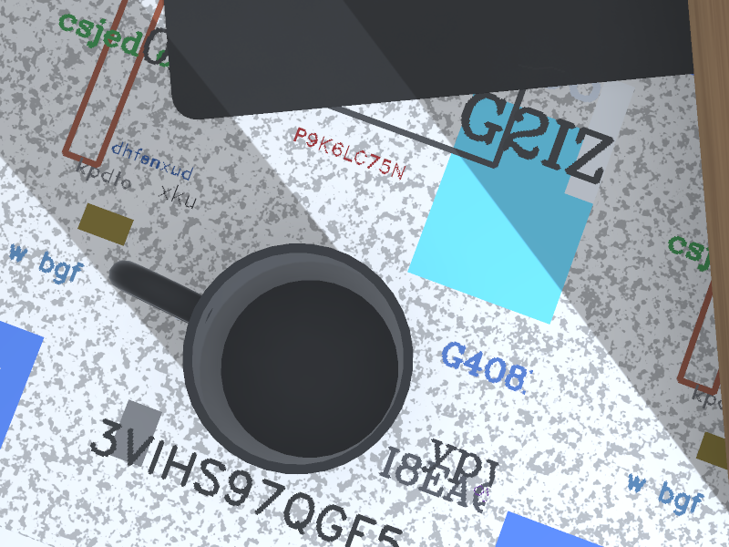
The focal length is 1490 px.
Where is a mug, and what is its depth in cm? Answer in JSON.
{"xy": [288, 354], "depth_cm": 54.8}
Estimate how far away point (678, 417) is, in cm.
54.9
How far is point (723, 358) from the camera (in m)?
0.542
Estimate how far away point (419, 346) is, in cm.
55.2
